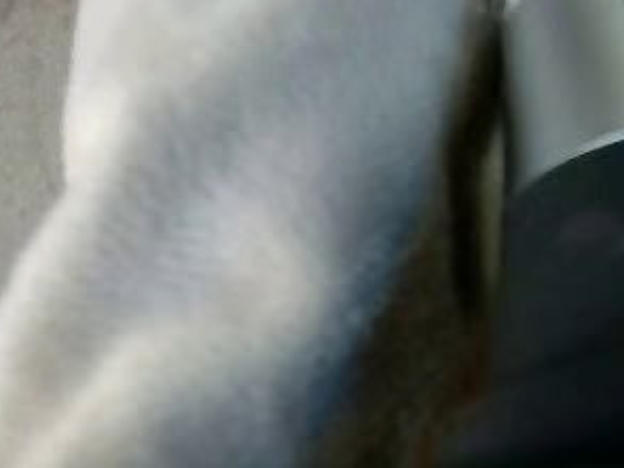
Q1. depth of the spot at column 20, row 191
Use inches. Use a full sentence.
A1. The distance from the camera to the spot at column 20, row 191 is 15.0 in.

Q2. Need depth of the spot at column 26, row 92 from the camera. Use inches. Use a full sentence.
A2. The spot at column 26, row 92 lies at roughly 14.6 in from the camera.

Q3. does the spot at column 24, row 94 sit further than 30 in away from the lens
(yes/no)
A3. no

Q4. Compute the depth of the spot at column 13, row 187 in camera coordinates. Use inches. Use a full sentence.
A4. The camera sees the spot at column 13, row 187 at a depth of 15.0 in.

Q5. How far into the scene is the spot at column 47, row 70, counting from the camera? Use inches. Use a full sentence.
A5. The camera sees the spot at column 47, row 70 at a depth of 14.6 in.

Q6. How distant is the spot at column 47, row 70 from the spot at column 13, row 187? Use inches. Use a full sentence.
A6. Taking depth into account, the spot at column 13, row 187 and the spot at column 47, row 70 are 2.7 in apart.

